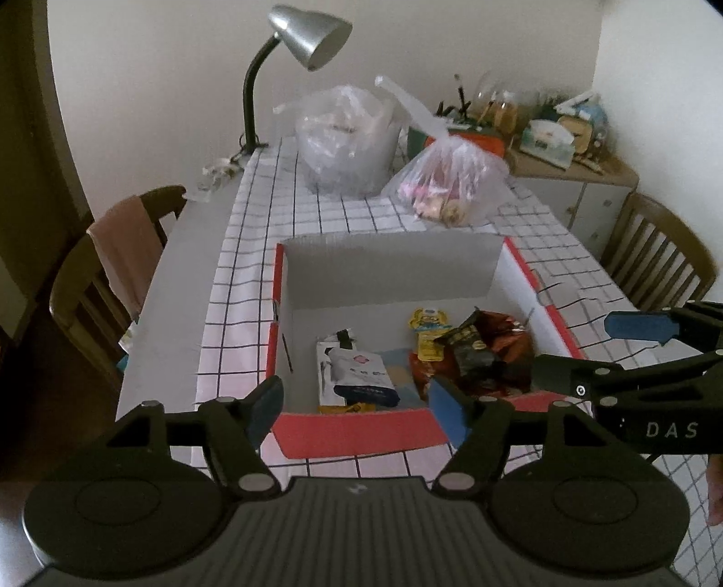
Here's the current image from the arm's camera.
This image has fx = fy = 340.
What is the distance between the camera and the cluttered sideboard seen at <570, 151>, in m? It's 0.81 meters away.
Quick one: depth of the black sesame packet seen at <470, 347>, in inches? The camera is 12 inches from the black sesame packet seen at <470, 347>.
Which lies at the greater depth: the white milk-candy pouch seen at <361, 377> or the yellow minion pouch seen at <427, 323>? It's the yellow minion pouch.
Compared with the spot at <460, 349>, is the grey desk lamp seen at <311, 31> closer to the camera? no
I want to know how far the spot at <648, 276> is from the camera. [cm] About 87 centimeters from the camera.
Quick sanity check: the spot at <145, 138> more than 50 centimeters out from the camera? yes
